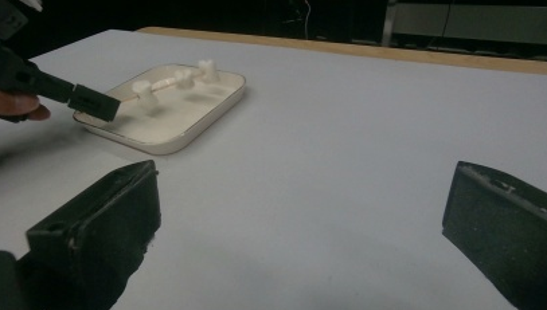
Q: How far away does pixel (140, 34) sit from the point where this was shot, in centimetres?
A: Approximately 58.7cm.
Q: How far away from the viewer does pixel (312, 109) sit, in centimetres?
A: Looks like 31.1cm.
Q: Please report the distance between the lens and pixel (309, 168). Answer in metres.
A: It's 0.240m away.
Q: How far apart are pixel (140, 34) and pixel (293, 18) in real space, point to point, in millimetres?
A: My estimate is 1423mm.
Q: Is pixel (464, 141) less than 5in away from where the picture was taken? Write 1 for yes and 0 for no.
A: 0
